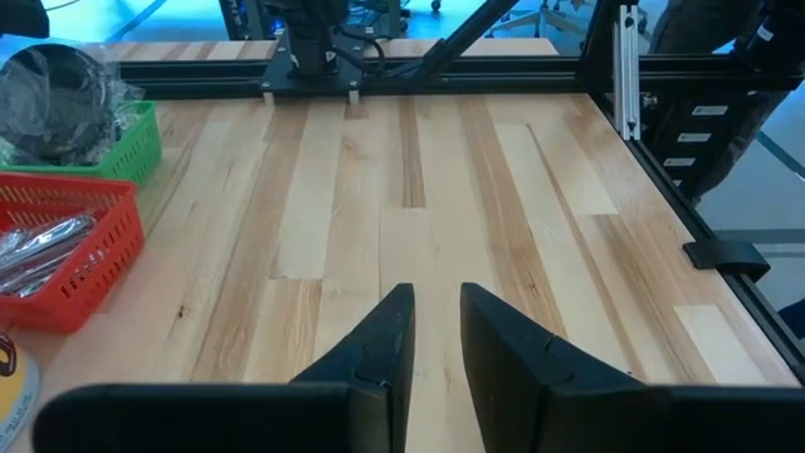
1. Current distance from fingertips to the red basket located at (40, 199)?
38.4 centimetres
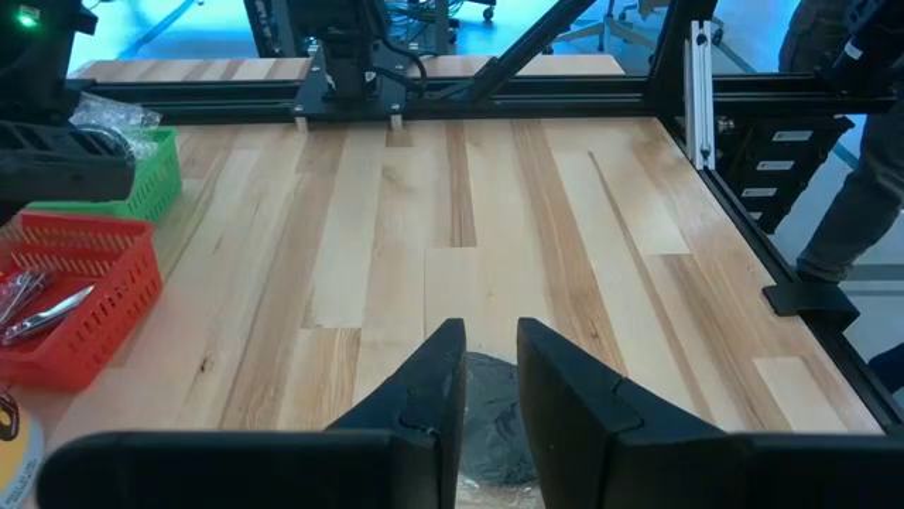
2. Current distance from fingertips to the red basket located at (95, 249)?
35.5 centimetres
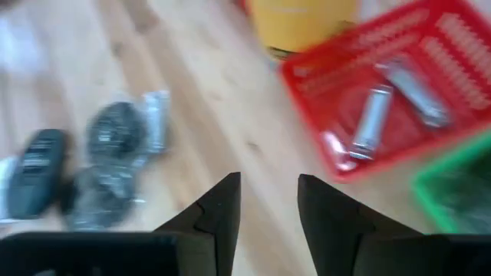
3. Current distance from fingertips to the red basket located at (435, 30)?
22.3 centimetres
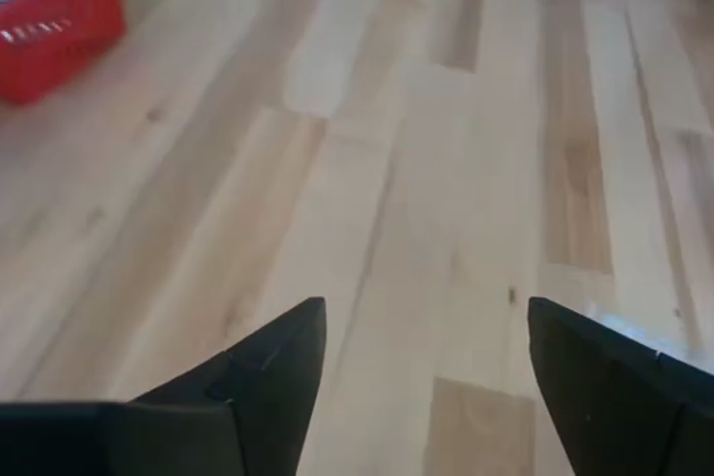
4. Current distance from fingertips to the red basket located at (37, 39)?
27.4 centimetres
